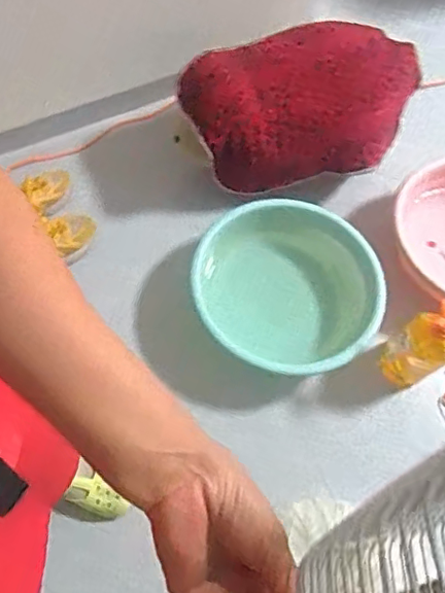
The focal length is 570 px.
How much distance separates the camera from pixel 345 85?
4.191 feet

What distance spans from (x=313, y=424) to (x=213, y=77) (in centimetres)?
77.9

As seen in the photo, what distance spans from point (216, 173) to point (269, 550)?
3.718 ft

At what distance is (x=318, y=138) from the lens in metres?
1.282

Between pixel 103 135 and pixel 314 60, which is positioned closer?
pixel 314 60

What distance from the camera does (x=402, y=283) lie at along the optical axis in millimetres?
1457

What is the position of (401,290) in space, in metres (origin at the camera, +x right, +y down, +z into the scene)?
(0.421, -0.023, 1.465)

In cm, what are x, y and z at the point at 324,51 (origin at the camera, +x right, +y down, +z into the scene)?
(22.6, -55.8, 129.5)

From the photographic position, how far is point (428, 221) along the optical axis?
4.687 ft

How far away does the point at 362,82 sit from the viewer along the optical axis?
1279 millimetres

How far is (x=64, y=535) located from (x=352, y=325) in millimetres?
741

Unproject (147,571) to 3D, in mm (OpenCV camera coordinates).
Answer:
(-150, 521, 1132)

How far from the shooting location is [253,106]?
1.255 metres

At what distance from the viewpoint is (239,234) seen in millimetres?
1313

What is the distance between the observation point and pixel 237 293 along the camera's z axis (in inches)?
46.93

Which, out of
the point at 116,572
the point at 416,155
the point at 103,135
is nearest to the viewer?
the point at 116,572

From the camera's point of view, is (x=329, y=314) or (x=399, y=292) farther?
(x=399, y=292)

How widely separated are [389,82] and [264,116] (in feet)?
0.925

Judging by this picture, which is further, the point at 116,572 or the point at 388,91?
the point at 388,91

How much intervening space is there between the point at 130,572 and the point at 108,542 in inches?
2.67

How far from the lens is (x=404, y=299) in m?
1.458

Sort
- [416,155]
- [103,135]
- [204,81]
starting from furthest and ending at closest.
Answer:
1. [416,155]
2. [103,135]
3. [204,81]

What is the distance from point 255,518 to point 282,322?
0.911m
